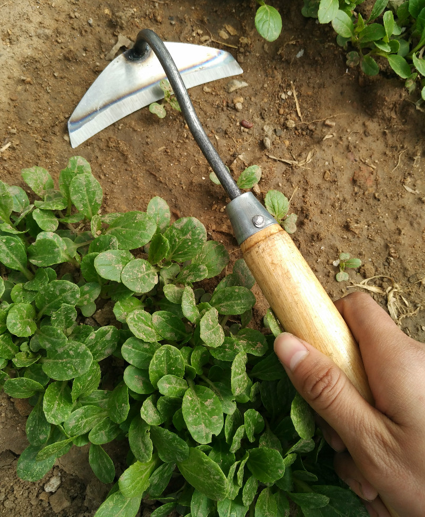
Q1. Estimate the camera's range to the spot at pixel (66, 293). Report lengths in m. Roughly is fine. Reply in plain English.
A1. It's roughly 0.37 meters from the lens.

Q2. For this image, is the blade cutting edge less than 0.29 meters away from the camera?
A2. no

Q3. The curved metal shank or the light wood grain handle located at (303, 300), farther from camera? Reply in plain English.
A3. Probably the curved metal shank.

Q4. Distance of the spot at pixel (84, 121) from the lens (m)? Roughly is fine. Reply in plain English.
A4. 0.44 meters, roughly.

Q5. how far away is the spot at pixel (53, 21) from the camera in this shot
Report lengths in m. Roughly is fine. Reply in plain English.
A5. It's about 0.44 meters away.

